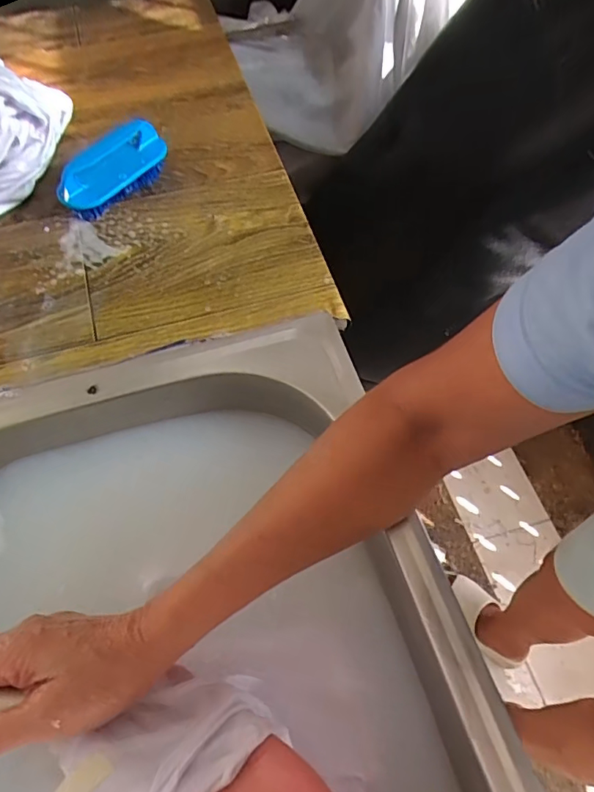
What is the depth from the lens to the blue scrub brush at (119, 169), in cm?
52.1
